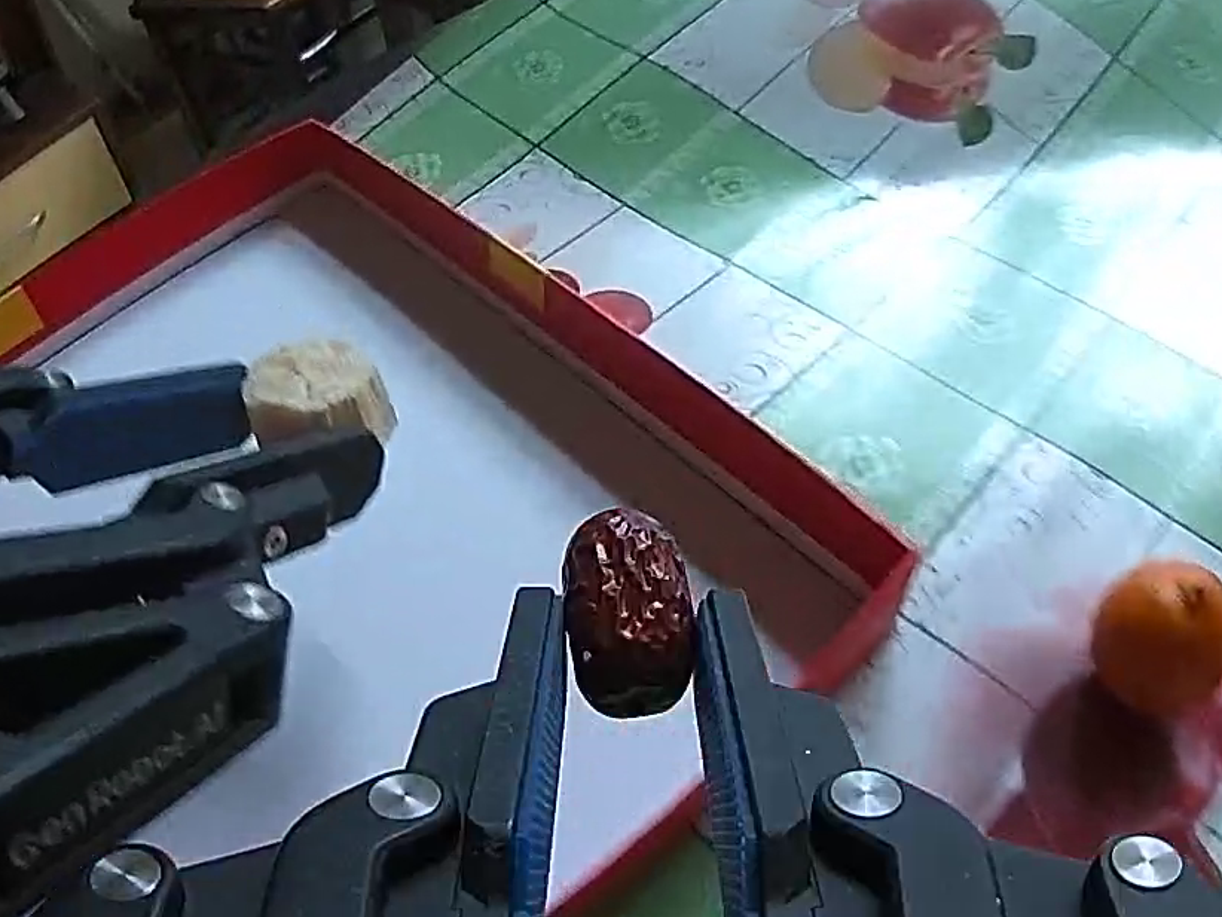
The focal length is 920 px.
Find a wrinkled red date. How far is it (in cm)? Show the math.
Pixel: (623, 577)
Edge pixels: (565, 617), (693, 607)
Size in pixels = √((693 - 565)² + (617 - 607)²) = 128 px
Actual size ≈ 1.6 cm
Depth = focal length × actual size / size in pixels = 920 × 1.6 / 128 = 11.5 cm
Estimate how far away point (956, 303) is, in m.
0.26
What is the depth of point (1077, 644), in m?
0.19
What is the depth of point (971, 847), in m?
0.07
